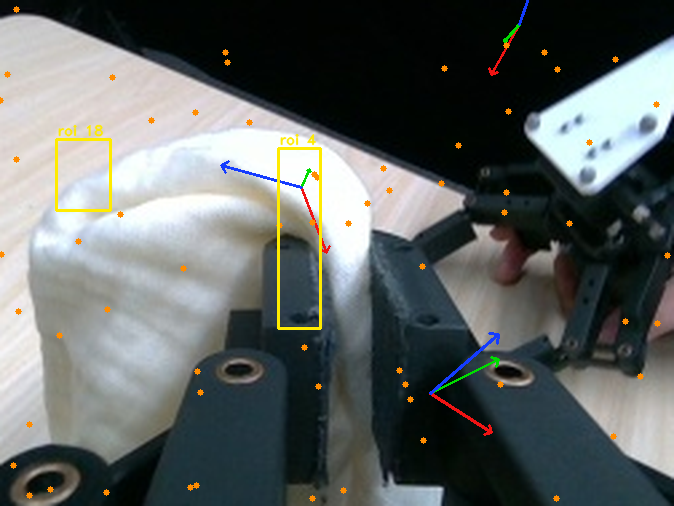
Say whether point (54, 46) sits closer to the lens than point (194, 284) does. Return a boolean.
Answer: False
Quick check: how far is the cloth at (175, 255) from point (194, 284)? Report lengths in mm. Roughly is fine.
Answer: Approx. 7mm.
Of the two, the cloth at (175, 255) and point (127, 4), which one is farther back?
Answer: Point (127, 4).
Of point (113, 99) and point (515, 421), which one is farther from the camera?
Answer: Point (113, 99).
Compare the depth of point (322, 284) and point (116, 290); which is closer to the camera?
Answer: Point (322, 284).
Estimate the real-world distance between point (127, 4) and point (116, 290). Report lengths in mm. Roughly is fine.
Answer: Approx. 1567mm.
